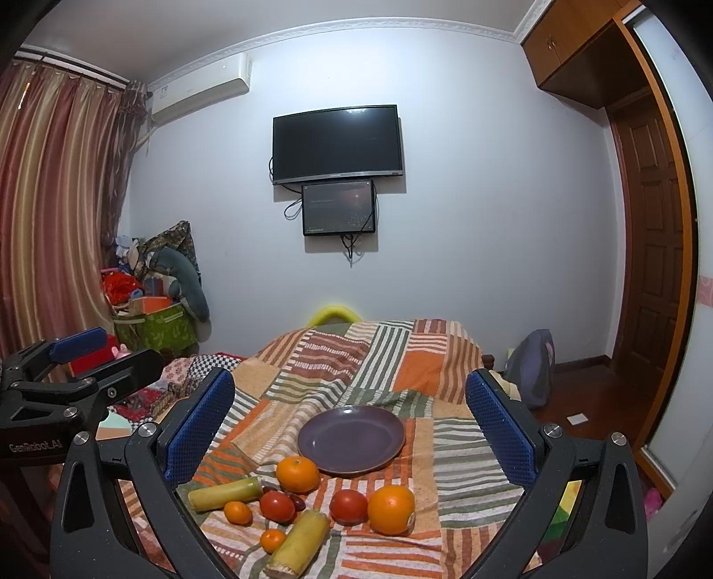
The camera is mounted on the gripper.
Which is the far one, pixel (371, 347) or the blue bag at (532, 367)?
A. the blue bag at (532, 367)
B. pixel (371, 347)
A. the blue bag at (532, 367)
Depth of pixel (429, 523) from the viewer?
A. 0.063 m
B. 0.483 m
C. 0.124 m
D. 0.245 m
D. 0.245 m
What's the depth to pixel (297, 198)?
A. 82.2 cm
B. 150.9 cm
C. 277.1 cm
B. 150.9 cm
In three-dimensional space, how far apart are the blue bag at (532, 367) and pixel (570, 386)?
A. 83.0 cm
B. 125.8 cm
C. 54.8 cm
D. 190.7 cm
C. 54.8 cm
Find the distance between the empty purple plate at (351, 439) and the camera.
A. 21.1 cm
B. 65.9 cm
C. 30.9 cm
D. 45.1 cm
D. 45.1 cm
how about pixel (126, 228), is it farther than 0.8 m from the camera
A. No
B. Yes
B. Yes
